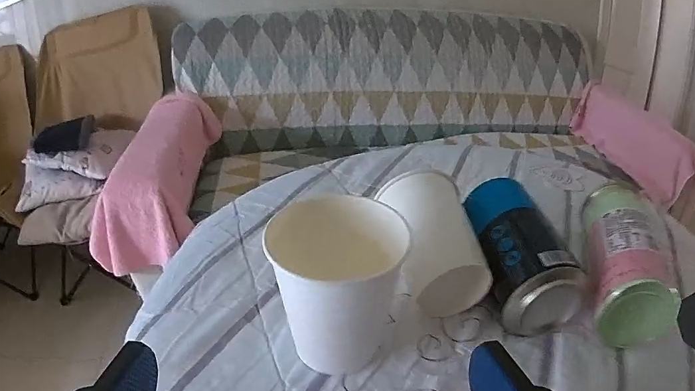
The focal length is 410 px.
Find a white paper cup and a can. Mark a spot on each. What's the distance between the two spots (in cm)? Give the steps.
White paper cup: at (336, 253), depth: about 20.4 cm
Can: at (538, 280), depth: about 21.8 cm
Difference across the image: about 12.6 cm
Depth difference = 21.8 - 20.4 = 1.4 cm
Distance = sqrt(difference across the image^2 + depth difference^2) = sqrt(12.6^2 + 1.4^2) = 12.7 cm
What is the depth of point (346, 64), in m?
1.244
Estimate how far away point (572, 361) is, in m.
0.221
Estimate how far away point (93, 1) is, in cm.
117.5
